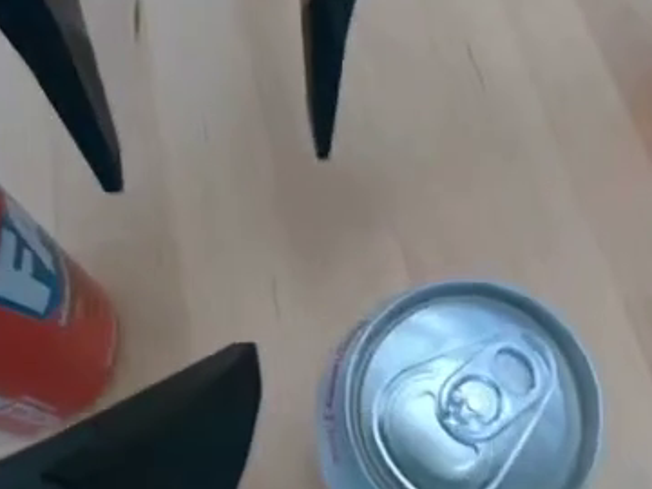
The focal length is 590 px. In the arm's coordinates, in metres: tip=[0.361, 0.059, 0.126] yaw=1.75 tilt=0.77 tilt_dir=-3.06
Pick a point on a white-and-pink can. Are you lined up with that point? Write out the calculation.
White-and-pink can: at (459, 424)
Where the gripper would land if lowered vertically: (453, 398)
Error right in the image ≈ 0.001 m
Error up in the image ≈ -0.005 m
Image right, in the arm's axes = (cos(yaw), sin(yaw)) = (cos(1.75), sin(1.75)) = (-0.178, 0.984)
Image up, in the arm's axes = (-sin(yaw), cos(yaw)) = (-0.984, -0.178)
Move = error right * image right + error up * image up = 0.001 * (-0.178, 0.984) + (-0.005) * (-0.984, -0.178) = (0.005, 0.002) m
Goal = tip + move = (0.361, 0.059) + (0.005, 0.002) = (0.366, 0.061) m
Length of the move = sqrt(0.005^2 + 0.002^2) = 0.005 m
Lined up (within 0.02 m)? 0.005 < 0.02, so yes
